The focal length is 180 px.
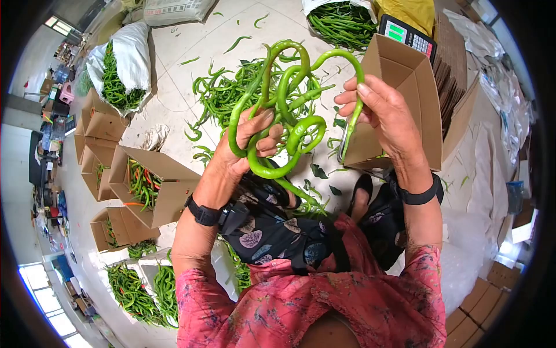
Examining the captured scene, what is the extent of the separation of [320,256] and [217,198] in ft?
0.87

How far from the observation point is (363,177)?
27.84 inches

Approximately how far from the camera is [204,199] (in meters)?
0.28

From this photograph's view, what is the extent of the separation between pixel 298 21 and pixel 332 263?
1.17 m

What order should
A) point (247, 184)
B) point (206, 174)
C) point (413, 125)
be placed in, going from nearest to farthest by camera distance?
point (413, 125) → point (206, 174) → point (247, 184)

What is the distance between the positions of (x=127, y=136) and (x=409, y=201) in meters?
1.47

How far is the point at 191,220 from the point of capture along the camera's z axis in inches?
10.91

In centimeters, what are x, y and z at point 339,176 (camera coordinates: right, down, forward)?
(29.1, 5.1, 72.6)

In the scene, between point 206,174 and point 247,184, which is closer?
point 206,174

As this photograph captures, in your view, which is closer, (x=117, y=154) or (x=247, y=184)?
(x=247, y=184)

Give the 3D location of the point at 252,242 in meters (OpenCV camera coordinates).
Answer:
(-0.045, 0.181, 0.387)

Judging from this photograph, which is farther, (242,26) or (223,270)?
(242,26)

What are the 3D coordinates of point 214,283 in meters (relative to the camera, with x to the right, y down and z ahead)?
(-0.102, 0.212, 0.252)

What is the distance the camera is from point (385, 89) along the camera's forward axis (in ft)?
0.60

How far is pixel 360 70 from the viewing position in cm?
18.6

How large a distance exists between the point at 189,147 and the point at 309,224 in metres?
0.69

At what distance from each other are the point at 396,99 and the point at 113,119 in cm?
141.2

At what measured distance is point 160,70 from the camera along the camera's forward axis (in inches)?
37.32

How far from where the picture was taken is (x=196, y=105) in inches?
33.94

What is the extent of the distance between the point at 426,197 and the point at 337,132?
1.909 feet

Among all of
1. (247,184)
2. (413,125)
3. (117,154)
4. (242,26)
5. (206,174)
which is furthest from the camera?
(242,26)

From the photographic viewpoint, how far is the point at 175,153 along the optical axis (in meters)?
0.85

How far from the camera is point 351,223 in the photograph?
45.8 cm
